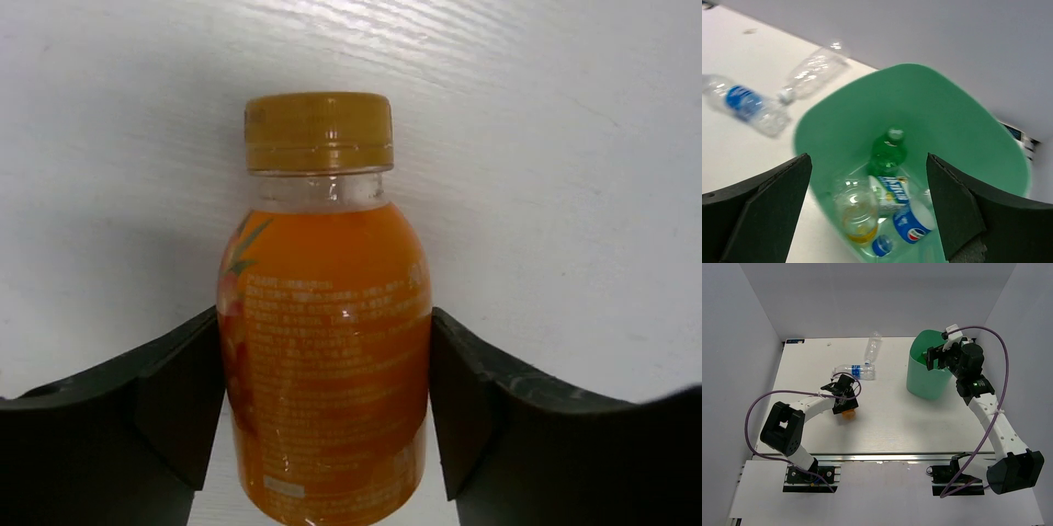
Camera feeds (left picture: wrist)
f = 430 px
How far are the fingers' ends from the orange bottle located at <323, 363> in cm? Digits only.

4.7

